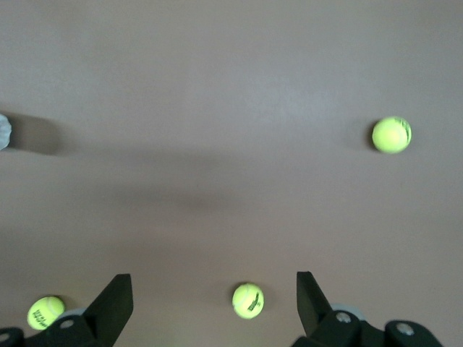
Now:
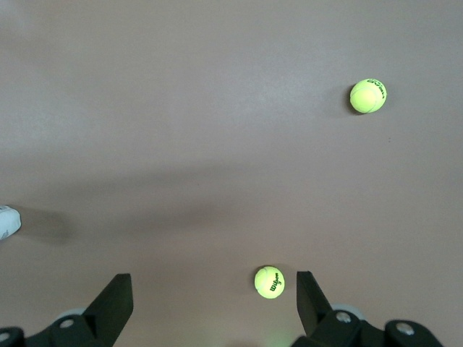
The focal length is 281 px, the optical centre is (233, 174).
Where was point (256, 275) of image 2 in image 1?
[236, 291]
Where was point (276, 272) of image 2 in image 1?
[258, 292]
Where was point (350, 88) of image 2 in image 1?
[375, 122]
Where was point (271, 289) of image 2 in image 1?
[249, 309]
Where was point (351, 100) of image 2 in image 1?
[373, 135]
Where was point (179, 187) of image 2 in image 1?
[176, 184]
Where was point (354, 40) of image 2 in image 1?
[390, 74]
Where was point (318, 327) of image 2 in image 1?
on the gripper
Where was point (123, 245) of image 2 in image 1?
[106, 230]
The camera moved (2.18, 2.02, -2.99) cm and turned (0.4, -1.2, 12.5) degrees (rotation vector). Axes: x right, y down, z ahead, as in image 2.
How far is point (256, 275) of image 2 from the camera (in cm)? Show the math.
Same point in image 1: (236, 291)
Lens distortion: small
With the camera's turn undone = (236, 291) rotated by (-0.4, 1.2, -12.5) degrees = (267, 289)
Shift in y = 289 - 275 = 14 px
Pixels from centre = 289 - 174 = 115 px
Depth = (focal length * move down - pixels from centre * move ahead) / shift = (281 * 2.02 - 115 * (-2.99)) / 14 = (567.62 - (-343.85)) / 14 = 911.47 / 14 = 65.1 cm
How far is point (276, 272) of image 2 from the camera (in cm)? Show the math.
Same point in image 1: (258, 292)
Lens distortion: small
With the camera's turn undone = (258, 292) rotated by (-0.4, 1.2, -12.5) degrees = (289, 286)
Shift in y = 286 - 272 = 14 px
Pixels from centre = 286 - 174 = 112 px
Depth = (focal length * move down - pixels from centre * move ahead) / shift = (281 * 2.02 - 112 * (-2.99)) / 14 = (567.62 - (-334.88)) / 14 = 902.5 / 14 = 64.5 cm
